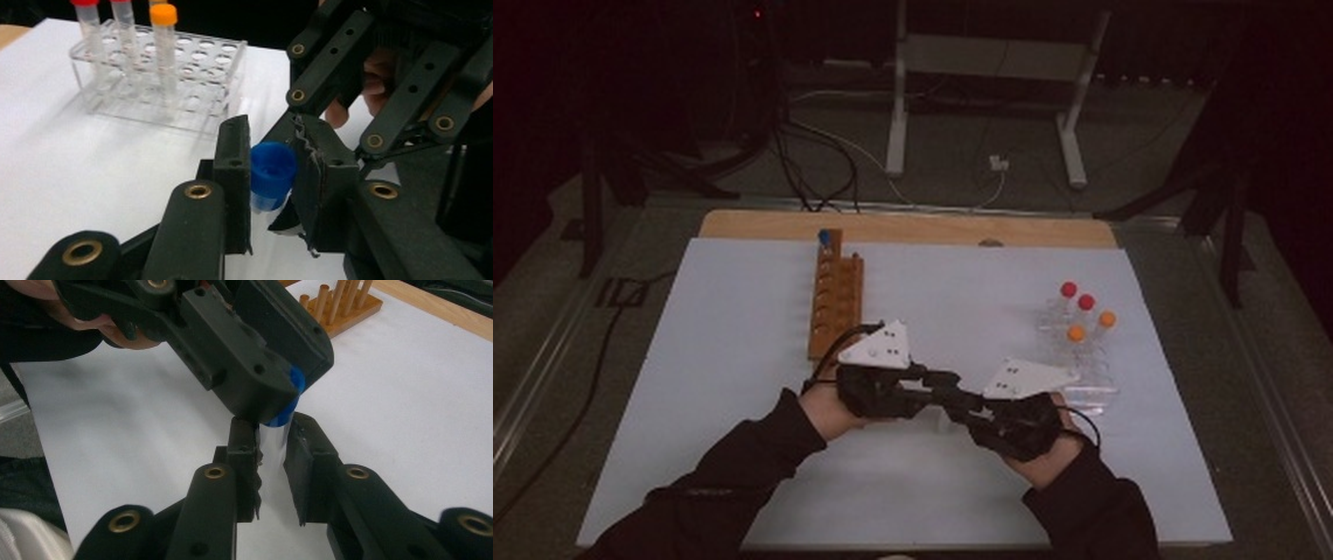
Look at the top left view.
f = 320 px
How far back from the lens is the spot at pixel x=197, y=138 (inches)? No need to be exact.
13 in.
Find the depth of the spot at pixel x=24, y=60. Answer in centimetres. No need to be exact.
40 cm.
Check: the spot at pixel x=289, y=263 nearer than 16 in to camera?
Yes.
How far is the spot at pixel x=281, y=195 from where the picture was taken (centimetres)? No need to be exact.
10 cm.
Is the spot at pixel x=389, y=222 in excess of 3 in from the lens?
No.
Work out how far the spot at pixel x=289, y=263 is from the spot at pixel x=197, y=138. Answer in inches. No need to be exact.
6 in.
